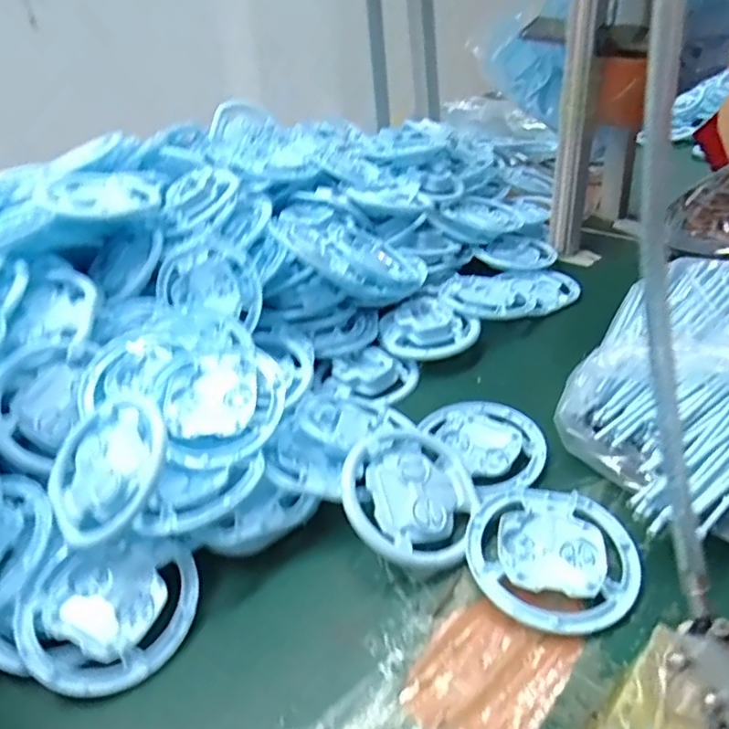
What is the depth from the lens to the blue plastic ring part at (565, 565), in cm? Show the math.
Edge pixels: (466, 562), (641, 562)
Real span across the line of sight ≈ 11.3 cm
Span in pixels = 641 - 466 = 175 px
Focal length ≈ 580 px
Distance = focal length · real span / span in pixels = 580 · 11.3 / 175 = 37.5 cm
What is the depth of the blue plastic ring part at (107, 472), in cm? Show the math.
Edge pixels: (150, 400), (68, 545)
Real span across the line of sight ≈ 11.5 cm
Span in pixels = √((150 - 68)² + (545 - 400)²) = 167 px
Distance = focal length · real span / span in pixels = 580 · 11.5 / 167 = 39.9 cm
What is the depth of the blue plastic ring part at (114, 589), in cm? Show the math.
Edge pixels: (13, 616), (195, 616)
Real span across the line of sight ≈ 11.4 cm
Span in pixels = 195 - 13 = 182 px
Distance = focal length · real span / span in pixels = 580 · 11.4 / 182 = 36.3 cm
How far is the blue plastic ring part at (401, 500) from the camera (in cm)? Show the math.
Edge pixels: (410, 428), (411, 570)
Real span across the line of sight ≈ 10.1 cm
Span in pixels = √((411 - 410)² + (570 - 428)²) = 142 px
Distance = focal length · real span / span in pixels = 580 · 10.1 / 142 = 41.3 cm
